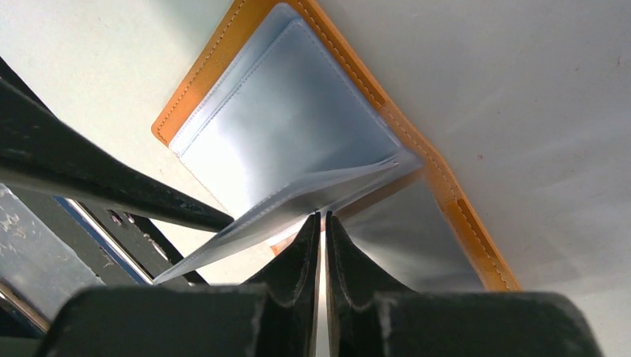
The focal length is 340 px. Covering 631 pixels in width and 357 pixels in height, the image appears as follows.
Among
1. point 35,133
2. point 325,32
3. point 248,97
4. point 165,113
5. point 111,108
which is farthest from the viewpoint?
point 111,108

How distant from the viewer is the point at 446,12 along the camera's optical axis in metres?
0.10

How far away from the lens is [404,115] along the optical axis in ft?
0.38

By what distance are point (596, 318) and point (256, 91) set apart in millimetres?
155

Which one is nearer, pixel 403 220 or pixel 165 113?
pixel 403 220

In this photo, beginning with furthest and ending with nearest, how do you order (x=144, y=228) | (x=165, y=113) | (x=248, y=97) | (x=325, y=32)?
(x=144, y=228) > (x=165, y=113) > (x=248, y=97) > (x=325, y=32)

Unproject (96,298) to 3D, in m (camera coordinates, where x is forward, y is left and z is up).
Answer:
(0.033, 0.021, -0.012)

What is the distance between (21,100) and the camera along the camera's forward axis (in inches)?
2.83

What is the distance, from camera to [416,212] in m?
0.13

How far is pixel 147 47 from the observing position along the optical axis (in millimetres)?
150

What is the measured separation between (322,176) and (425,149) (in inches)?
1.45

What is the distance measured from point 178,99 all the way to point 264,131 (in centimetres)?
4.5

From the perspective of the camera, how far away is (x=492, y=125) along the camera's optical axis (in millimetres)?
106

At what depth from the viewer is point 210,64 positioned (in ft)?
0.44

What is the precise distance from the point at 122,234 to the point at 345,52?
228mm

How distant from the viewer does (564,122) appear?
0.318 ft

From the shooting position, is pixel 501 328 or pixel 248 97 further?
pixel 248 97

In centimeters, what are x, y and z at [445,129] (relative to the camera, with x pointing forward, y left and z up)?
(11.3, -4.3, 1.6)

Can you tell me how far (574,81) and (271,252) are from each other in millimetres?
152

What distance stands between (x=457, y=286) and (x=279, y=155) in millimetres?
91

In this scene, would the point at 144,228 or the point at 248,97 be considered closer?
the point at 248,97

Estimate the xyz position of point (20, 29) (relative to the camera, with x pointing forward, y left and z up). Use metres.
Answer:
(0.182, 0.153, 0.077)

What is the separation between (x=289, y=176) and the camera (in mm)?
141
